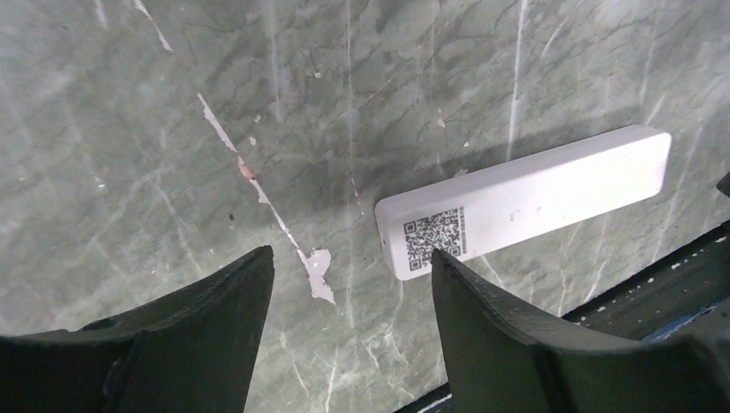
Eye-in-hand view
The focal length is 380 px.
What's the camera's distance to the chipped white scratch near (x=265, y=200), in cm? Around 16.4 centimetres.
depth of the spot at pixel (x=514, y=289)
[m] Around 0.228 metres.
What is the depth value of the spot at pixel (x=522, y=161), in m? Around 0.183 metres.
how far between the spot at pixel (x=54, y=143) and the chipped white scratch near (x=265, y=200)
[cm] Around 7.6 centimetres.
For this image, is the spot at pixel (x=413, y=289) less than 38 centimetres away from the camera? Yes.
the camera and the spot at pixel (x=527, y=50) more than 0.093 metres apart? Yes.
